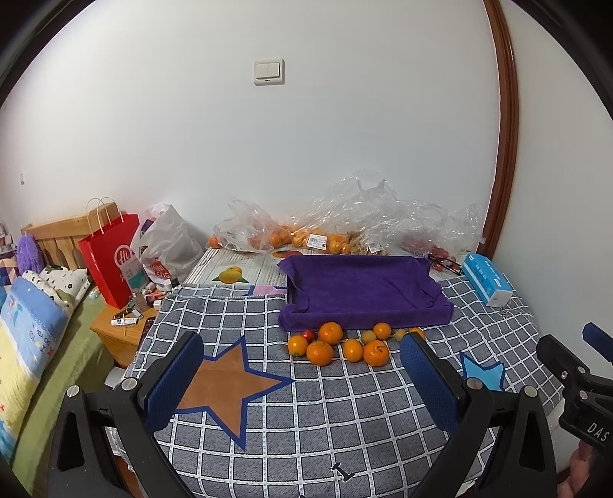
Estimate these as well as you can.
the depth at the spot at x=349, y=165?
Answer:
The distance from the camera to the spot at x=349, y=165 comes out to 643 millimetres.
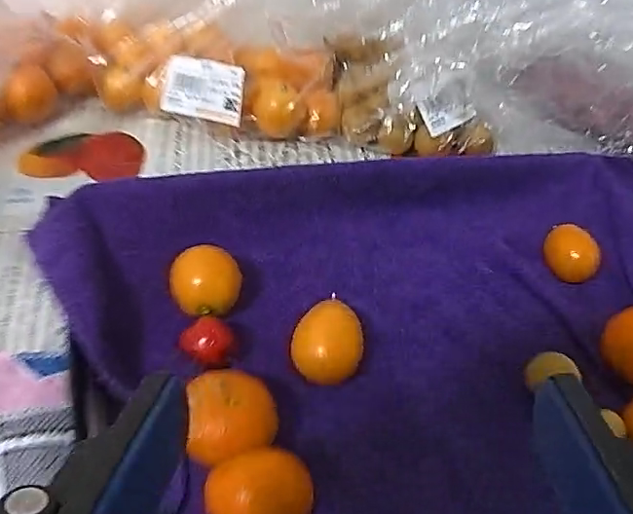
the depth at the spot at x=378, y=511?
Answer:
The distance from the camera to the spot at x=378, y=511 comes out to 238 millimetres.
